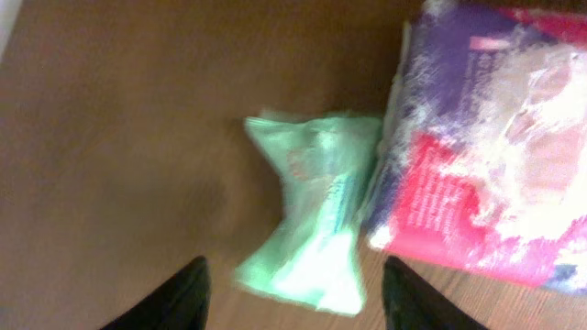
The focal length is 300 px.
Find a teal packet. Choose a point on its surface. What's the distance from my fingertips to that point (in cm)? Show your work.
Where the fingertips would meet: pixel (290, 273), depth ≈ 9.5 cm
Teal packet: pixel (303, 269), depth ≈ 17.4 cm
Forward = object depth - fingertip depth = 17.4 - 9.5 = 7.9 cm
Right of the fingertips ≈ 0.7 cm
Down from the fingertips ≈ 2.7 cm
Straight-line distance = √(forward² + right² + down²) = √(7.9² + 0.7² + 2.7²) = 8.4 cm
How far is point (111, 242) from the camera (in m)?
0.239
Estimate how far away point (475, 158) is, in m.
0.137
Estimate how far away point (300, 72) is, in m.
0.218
